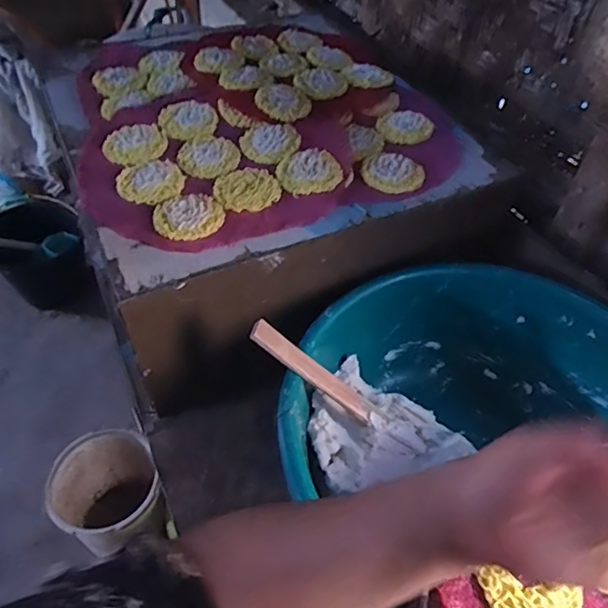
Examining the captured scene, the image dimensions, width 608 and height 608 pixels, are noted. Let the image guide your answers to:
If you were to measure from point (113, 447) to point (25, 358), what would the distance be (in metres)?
0.496

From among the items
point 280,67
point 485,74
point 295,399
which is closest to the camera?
point 295,399

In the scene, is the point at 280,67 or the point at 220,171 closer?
the point at 220,171

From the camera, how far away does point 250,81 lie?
76.3cm

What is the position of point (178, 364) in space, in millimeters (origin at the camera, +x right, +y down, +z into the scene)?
(-157, 76, 658)

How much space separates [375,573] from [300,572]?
0.139 feet

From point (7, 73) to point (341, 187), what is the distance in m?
1.392

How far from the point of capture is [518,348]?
0.726m

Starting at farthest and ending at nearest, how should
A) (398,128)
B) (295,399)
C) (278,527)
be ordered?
(398,128) → (295,399) → (278,527)

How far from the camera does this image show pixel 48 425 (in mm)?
1424

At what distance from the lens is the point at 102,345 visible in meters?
1.475

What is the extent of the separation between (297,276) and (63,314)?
1.371 m

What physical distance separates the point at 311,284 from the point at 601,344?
35.5 centimetres

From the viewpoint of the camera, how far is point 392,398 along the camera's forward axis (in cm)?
67.1

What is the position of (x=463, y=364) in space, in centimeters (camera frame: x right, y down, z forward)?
(22.7, 8.6, 74.8)

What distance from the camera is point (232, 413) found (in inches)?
26.50

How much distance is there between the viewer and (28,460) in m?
1.381

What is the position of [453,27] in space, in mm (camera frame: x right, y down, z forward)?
(273, -505, 959)

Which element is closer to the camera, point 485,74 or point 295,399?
point 295,399

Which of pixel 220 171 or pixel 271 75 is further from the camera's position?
pixel 271 75

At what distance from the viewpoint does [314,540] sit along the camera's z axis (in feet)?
0.994

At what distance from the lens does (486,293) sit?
2.241 ft

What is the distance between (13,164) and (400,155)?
5.210 ft
